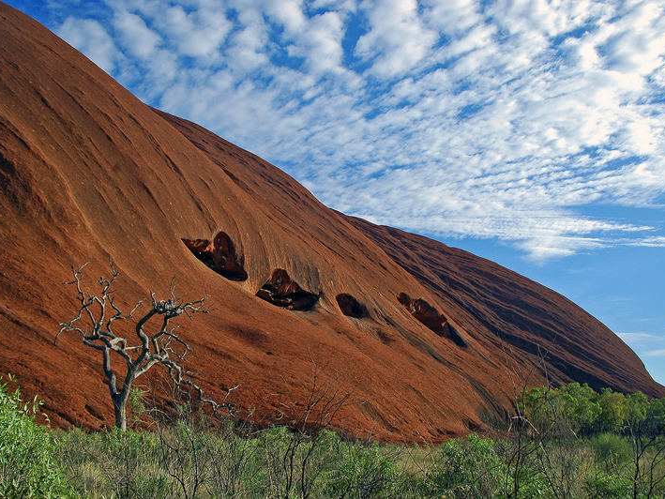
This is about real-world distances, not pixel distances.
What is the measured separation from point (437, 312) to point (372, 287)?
902cm

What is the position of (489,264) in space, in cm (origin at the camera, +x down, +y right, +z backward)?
(212, 2276, -6950)

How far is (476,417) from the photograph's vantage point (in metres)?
27.9

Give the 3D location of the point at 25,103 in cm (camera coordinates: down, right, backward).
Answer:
(-653, -1374, -2072)

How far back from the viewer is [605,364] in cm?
5373

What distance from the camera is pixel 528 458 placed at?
6754 mm

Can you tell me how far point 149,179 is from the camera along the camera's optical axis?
24832mm

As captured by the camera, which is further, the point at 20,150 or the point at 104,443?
the point at 20,150

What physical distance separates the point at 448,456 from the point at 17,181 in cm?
1721

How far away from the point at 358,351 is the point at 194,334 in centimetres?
1004

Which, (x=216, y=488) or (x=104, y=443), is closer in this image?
(x=216, y=488)

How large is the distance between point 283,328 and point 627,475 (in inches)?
636

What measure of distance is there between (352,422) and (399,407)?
4656 millimetres

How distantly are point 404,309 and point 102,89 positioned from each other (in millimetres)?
26379

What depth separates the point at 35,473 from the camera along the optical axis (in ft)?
13.1

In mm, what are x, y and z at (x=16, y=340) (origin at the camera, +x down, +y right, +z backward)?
(2502, -8738, -12779)

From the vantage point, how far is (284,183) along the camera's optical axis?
164ft

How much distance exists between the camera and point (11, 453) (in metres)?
4.01

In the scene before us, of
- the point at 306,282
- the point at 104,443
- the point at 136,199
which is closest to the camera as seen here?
the point at 104,443

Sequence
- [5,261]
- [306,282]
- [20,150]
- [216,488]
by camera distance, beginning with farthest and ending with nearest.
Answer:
[306,282]
[20,150]
[5,261]
[216,488]

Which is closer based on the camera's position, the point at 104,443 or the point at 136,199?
the point at 104,443

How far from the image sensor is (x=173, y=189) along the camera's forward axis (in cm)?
2634

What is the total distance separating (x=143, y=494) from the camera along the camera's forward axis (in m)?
5.12
